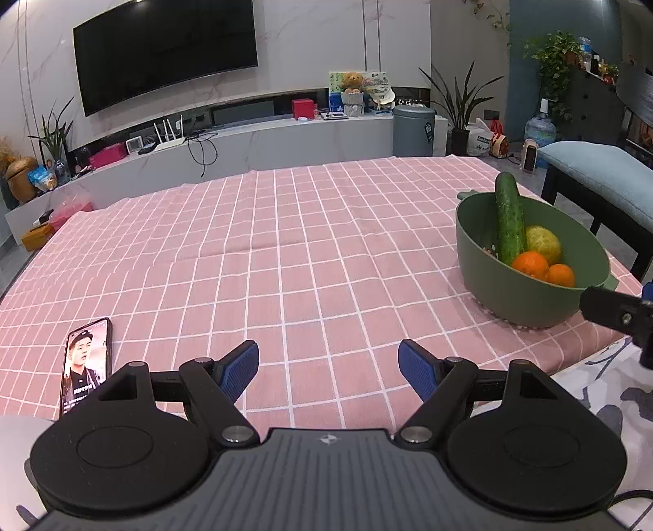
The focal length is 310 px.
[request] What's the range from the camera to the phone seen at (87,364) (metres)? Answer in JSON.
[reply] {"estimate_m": 0.254}
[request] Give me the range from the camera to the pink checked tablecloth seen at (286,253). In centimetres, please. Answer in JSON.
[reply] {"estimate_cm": 41.6}
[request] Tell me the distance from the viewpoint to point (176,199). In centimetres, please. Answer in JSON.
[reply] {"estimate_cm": 61.6}
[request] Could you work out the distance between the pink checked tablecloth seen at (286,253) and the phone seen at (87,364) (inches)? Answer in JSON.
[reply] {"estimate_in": 11.8}
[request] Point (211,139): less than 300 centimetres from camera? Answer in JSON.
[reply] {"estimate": true}
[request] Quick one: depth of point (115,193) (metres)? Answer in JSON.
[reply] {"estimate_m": 1.642}
